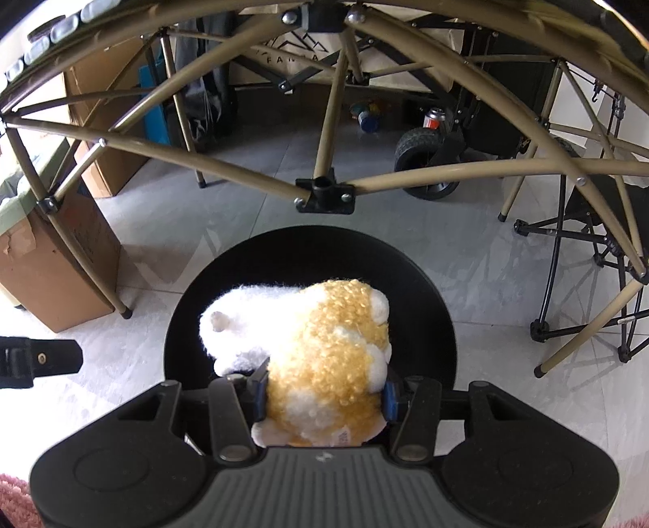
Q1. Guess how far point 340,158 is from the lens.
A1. About 0.826 m

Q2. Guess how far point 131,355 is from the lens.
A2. About 0.479 m

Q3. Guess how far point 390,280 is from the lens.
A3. About 0.273 m

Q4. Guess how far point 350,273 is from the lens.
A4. About 0.295 m

